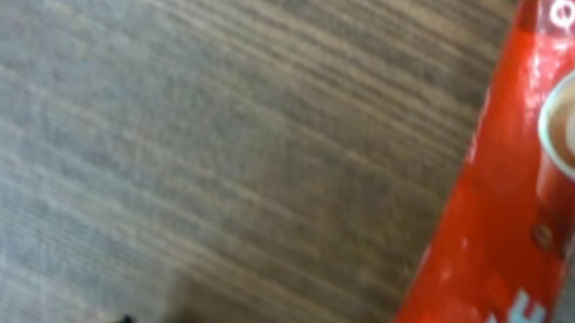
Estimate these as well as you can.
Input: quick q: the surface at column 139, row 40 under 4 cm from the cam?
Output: No.
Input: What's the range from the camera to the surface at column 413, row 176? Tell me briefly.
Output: Estimated at 10.0 cm.
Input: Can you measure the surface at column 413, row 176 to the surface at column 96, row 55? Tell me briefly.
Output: My estimate is 6.2 cm.
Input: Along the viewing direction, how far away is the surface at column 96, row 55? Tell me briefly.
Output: 10.5 cm from the camera.
